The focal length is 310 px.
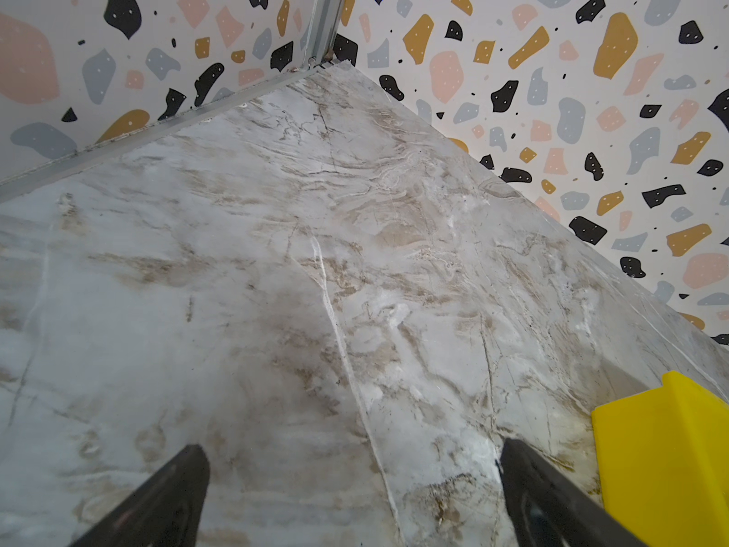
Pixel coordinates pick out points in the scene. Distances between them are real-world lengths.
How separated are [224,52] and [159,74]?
9.0 cm

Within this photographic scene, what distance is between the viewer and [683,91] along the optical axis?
1.318 ft

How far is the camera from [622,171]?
0.470m

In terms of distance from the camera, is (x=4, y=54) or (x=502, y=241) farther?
(x=502, y=241)

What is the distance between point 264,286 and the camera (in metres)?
0.221

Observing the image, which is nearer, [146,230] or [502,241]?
[146,230]

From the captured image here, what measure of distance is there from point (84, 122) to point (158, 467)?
0.922 feet

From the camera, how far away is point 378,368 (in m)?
0.224

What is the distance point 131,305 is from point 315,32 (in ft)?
1.577

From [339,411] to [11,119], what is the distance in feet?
1.002

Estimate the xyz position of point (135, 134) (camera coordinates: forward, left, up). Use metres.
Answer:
(0.308, 0.231, 0.130)

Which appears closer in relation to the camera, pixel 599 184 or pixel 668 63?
pixel 668 63

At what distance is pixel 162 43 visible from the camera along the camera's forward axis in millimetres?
291

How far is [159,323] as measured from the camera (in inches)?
7.05

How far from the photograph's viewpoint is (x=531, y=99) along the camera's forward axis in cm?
46.2

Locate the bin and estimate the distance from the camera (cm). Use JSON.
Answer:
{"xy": [682, 450], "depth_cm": 21.4}

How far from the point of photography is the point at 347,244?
11.00 inches

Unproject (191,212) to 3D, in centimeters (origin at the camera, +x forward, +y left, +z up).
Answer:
(22.9, 13.1, 4.2)
